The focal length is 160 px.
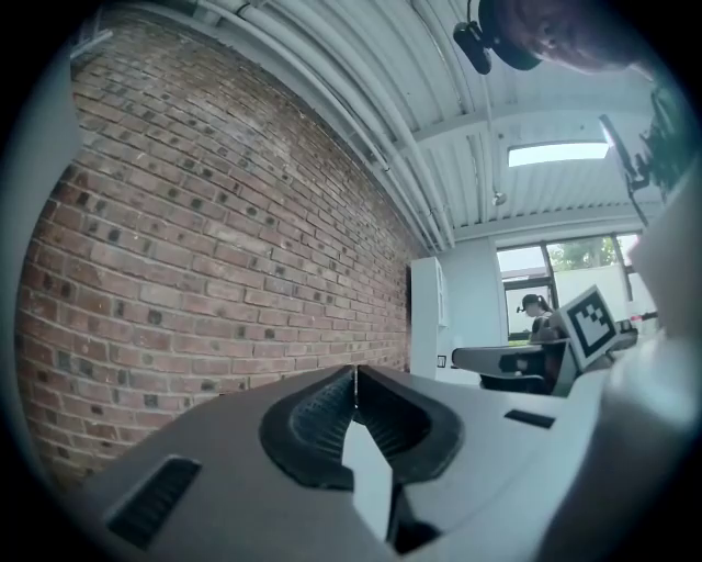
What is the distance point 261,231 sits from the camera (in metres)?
0.557

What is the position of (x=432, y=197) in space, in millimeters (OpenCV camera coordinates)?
(832, -880, 1520)

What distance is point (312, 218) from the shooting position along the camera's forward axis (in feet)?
2.491

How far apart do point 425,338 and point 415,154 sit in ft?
5.141

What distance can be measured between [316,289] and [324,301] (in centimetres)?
7.1

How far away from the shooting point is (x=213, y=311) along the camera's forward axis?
15.96 inches

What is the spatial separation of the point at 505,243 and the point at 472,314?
4.478ft

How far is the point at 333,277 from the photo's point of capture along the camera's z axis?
837 mm

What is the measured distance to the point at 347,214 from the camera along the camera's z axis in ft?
3.241

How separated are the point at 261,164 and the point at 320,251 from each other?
1.565ft

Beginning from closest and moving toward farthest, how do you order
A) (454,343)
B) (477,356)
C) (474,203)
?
(477,356) → (454,343) → (474,203)

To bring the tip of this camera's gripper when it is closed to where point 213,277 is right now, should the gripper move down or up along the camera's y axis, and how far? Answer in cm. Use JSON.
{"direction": "up", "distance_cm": 6.6}

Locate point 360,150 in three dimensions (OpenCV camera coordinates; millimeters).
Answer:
(66, -1175, 1263)

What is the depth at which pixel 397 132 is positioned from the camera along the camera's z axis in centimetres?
120.7

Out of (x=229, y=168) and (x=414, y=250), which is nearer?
(x=229, y=168)

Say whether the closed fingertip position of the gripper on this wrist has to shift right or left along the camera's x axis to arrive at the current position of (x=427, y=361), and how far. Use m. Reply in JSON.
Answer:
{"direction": "right", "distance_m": 0.641}

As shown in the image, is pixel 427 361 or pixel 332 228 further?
pixel 427 361

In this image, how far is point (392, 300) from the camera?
133.6 cm

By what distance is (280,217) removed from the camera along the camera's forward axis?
2.047 ft

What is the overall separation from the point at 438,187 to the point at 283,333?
228.0cm

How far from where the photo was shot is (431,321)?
4.519 feet

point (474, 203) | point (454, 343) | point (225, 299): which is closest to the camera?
point (225, 299)

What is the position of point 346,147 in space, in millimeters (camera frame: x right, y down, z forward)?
(-54, -1043, 1083)

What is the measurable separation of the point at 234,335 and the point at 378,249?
1.080 m

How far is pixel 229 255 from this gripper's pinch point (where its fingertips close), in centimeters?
55.7

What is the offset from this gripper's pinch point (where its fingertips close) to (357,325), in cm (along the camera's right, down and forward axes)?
(1.5, 20.4, 82.8)

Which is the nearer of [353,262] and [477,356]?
[477,356]
